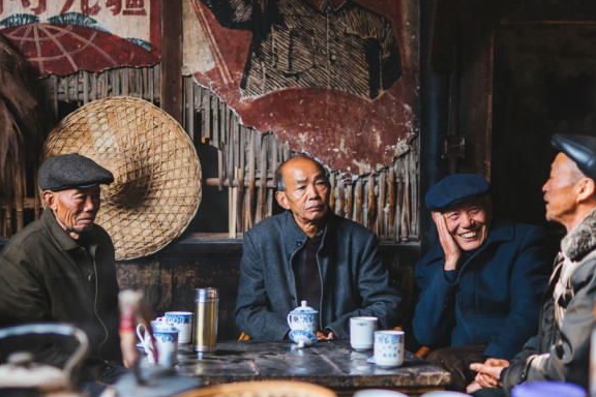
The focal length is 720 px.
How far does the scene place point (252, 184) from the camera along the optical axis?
480 centimetres

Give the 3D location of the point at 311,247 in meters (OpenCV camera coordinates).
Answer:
(0.08, 0.29, 4.30)

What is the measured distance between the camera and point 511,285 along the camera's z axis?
4.10 metres

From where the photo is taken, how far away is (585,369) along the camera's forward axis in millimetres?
2615

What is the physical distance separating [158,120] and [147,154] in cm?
23

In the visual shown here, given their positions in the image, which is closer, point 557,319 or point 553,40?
point 557,319

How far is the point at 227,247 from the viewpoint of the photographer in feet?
15.6

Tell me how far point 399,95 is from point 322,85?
0.53 metres

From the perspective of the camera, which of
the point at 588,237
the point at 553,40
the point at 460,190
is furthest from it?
the point at 553,40

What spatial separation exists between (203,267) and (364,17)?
78.9 inches

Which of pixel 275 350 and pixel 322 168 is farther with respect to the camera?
pixel 322 168

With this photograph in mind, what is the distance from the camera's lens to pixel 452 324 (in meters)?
4.24

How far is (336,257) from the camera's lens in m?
4.30

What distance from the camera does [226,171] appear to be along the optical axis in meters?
4.80

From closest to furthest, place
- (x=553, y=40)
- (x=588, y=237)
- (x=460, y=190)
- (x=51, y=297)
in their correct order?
(x=588, y=237) → (x=51, y=297) → (x=460, y=190) → (x=553, y=40)

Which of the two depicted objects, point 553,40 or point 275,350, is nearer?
point 275,350

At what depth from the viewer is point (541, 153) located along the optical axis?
5867 mm

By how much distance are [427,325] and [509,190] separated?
2036 mm

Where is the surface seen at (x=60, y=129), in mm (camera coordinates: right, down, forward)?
(-1526, -443, 4458)

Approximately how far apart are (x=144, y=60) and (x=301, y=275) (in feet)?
5.76

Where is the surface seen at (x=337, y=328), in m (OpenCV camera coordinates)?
(0.21, 0.69, 3.89)

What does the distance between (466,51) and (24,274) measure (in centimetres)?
318

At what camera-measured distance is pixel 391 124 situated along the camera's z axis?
4920mm
